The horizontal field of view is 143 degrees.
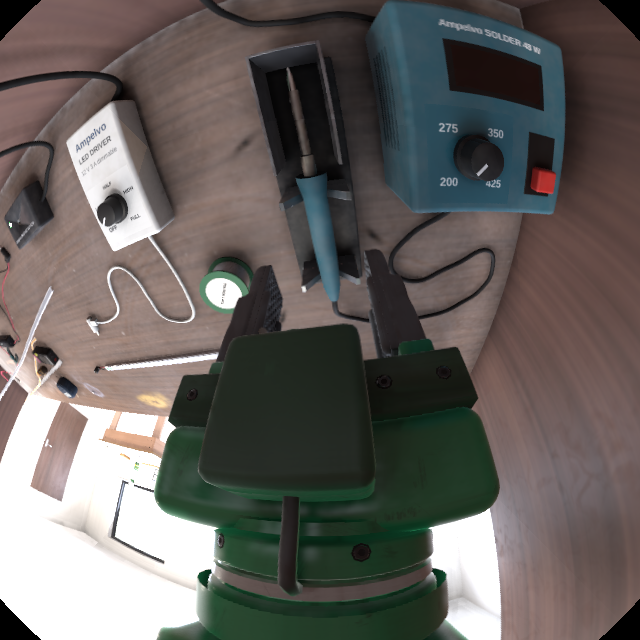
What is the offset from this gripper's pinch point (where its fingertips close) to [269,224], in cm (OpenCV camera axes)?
(-4.6, -5.9, 6.2)

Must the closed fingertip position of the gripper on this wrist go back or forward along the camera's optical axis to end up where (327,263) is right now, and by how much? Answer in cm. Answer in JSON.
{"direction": "forward", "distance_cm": 4.0}

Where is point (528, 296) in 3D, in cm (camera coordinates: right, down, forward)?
(22.8, -2.6, 21.4)

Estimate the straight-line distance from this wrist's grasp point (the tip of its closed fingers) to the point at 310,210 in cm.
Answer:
5.0

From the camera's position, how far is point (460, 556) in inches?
73.75

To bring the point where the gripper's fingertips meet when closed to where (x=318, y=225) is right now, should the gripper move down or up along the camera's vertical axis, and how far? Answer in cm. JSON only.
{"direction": "up", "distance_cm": 4.0}

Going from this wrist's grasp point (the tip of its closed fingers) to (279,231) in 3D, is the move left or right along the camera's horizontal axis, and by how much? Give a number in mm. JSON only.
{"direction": "left", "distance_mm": 38}

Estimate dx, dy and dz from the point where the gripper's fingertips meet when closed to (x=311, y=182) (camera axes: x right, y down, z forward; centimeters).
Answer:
(-0.6, -6.1, -0.8)

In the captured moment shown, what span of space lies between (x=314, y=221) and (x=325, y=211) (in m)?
0.011

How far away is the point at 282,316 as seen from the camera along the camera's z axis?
0.967ft

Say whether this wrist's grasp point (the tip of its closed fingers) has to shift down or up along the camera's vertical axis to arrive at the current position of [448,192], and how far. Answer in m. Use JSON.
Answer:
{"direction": "up", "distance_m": 0.048}

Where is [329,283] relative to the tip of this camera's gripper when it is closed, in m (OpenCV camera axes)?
(0.007, -0.003, 0.055)

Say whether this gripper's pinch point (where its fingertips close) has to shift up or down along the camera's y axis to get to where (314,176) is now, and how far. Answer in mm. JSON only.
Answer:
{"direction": "up", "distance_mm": 65}

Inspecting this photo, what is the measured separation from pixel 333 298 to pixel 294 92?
6.57 inches

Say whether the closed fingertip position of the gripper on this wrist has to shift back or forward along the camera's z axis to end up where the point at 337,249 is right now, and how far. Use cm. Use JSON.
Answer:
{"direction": "forward", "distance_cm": 7.1}

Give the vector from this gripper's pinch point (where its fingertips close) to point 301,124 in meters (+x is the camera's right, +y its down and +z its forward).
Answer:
(-0.012, -0.094, -0.030)

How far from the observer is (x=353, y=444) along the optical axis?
0.119ft

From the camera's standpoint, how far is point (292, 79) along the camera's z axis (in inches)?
4.11

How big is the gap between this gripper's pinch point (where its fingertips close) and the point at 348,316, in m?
0.131
